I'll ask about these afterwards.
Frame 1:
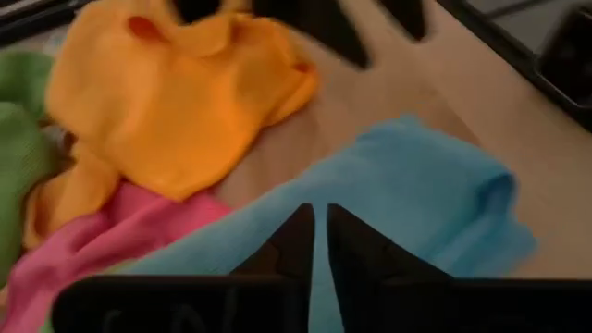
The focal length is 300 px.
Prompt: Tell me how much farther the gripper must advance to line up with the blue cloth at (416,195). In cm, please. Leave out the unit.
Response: 5

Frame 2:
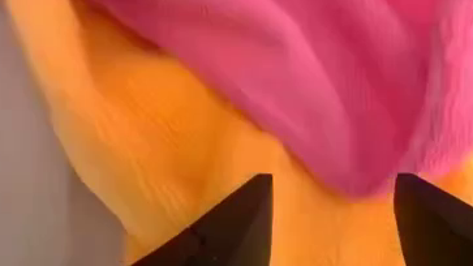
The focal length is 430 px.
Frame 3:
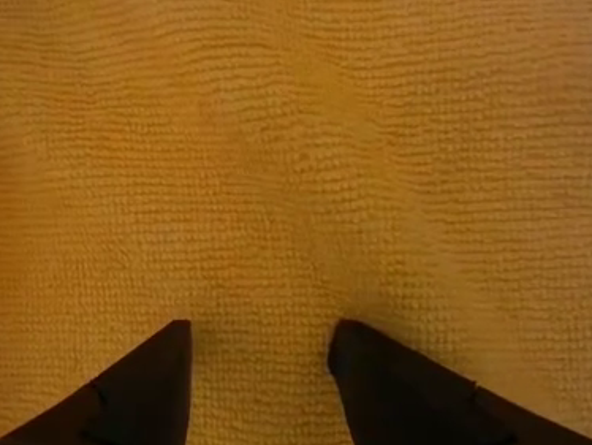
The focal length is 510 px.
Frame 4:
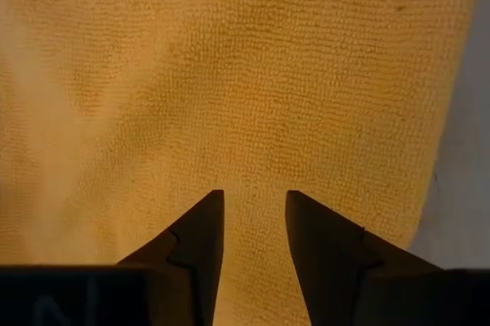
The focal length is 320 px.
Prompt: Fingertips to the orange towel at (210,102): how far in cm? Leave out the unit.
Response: 5

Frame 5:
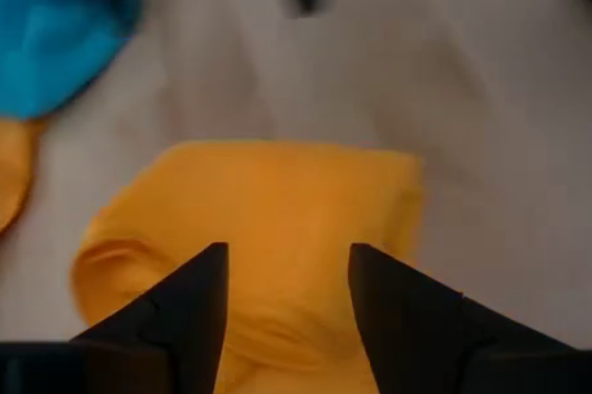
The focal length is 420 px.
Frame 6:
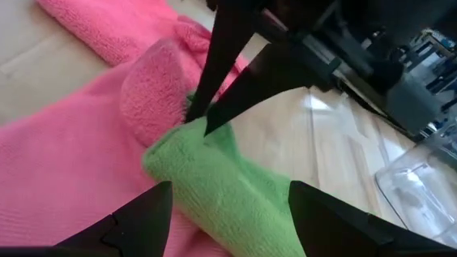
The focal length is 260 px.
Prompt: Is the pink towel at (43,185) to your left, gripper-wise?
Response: yes

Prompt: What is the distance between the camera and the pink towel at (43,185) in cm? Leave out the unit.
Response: 13

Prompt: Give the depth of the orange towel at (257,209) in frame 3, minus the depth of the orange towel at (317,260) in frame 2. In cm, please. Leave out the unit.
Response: -2

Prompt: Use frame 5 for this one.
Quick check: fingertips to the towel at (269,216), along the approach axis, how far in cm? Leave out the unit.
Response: 5

